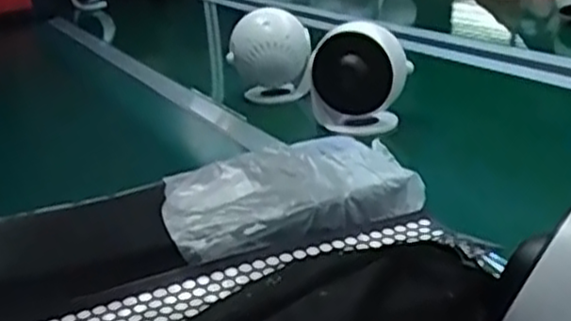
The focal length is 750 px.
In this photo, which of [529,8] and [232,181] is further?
[529,8]

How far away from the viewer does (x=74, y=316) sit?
54.5 centimetres

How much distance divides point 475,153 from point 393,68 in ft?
0.811

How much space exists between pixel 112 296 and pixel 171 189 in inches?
5.28

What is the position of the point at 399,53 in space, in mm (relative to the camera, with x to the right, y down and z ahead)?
(138, -130, 907)

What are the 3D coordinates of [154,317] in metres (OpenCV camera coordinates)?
(-0.095, 0.115, 0.546)

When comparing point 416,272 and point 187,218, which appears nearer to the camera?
point 416,272

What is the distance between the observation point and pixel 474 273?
42.9 centimetres

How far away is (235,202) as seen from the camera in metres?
0.621

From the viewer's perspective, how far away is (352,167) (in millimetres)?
659

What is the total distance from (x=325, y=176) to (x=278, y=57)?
0.418 metres

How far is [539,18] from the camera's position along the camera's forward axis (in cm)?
189.0

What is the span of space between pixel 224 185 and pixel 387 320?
295 millimetres

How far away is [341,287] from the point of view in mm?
402

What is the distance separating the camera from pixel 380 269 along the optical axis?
409 millimetres

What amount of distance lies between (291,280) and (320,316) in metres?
0.025

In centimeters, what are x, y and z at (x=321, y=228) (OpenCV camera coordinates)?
(3.0, 5.6, 61.7)

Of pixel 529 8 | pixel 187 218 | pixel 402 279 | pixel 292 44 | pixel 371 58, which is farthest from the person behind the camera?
pixel 529 8

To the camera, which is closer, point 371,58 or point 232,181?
point 232,181

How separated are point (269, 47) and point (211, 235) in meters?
0.492

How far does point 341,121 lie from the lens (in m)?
0.942

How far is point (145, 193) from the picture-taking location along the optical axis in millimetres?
683

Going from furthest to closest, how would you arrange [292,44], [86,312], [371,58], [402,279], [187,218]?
[292,44]
[371,58]
[187,218]
[86,312]
[402,279]
